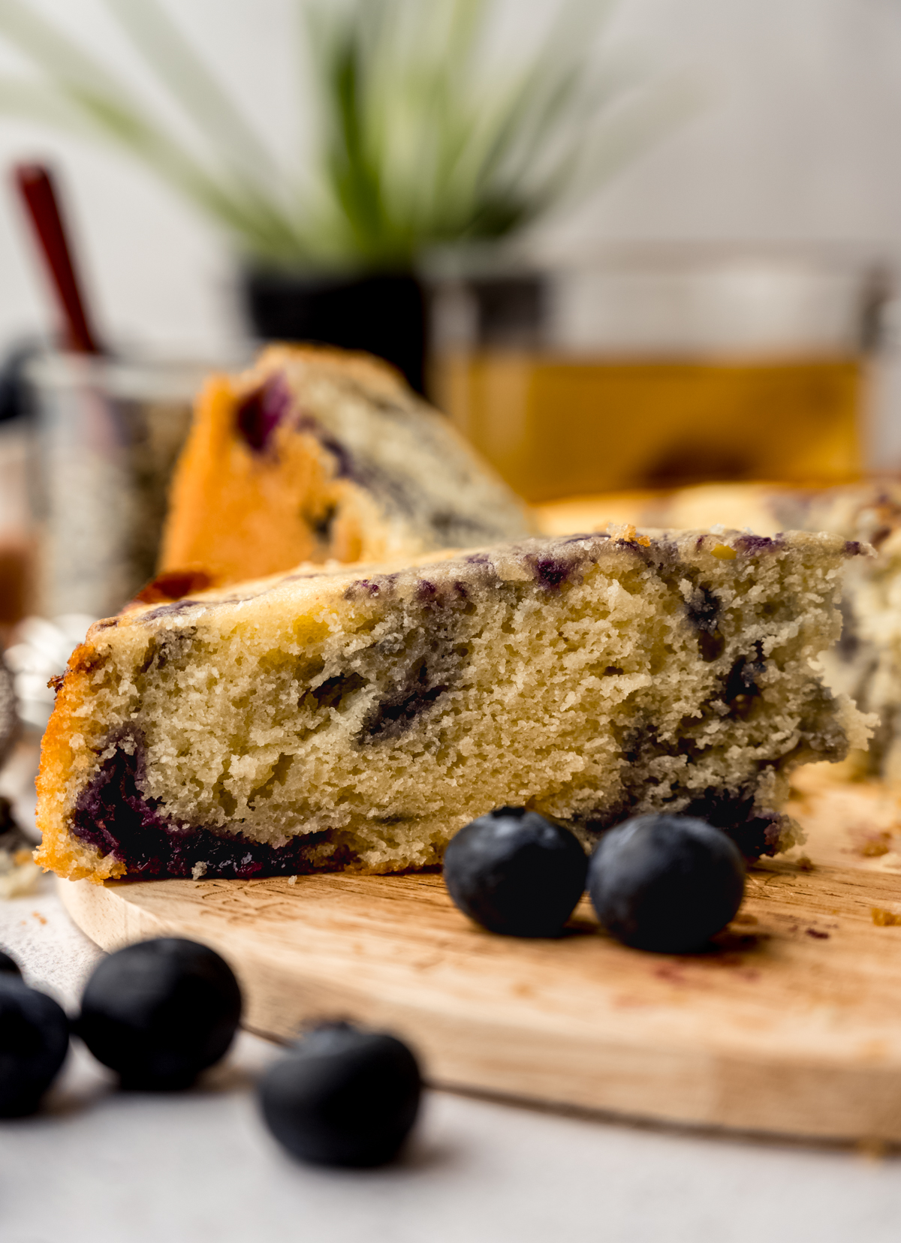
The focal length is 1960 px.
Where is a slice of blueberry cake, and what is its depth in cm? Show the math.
Pixel: (449, 708)
Edges: (45, 763), (834, 639)
Size in pixels = √((834 - 45)² + (763 - 639)²) = 799 px
Actual size ≈ 9.9 cm
Distance from the camera = focal length × actual size / size in pixels = 1960 × 9.9 / 799 = 24.3 cm
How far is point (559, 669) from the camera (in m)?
0.243
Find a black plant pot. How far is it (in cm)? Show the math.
Pixel: (343, 314)
Edges: (244, 293), (424, 329)
Size in pixels = √((424 - 244)² + (329 - 293)²) = 184 px
Actual size ≈ 4.0 cm
Distance from the camera = focal length × actual size / size in pixels = 1960 × 4.0 / 184 = 42.6 cm
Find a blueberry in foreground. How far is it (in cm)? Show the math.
Pixel: (161, 1012)
Edges: (87, 1044), (235, 979)
Size in pixels = √((235 - 87)² + (1044 - 979)²) = 162 px
Actual size ≈ 1.6 cm
Distance from the camera = focal length × actual size / size in pixels = 1960 × 1.6 / 162 = 19.4 cm
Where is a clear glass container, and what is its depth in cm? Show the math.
Pixel: (661, 368)
Edges: (430, 375), (863, 361)
Size in pixels = √((863 - 430)² + (375 - 361)²) = 433 px
Actual size ≈ 8.6 cm
Distance from the camera = focal length × actual size / size in pixels = 1960 × 8.6 / 433 = 38.9 cm
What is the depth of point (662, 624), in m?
0.243
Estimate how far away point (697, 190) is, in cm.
49.2
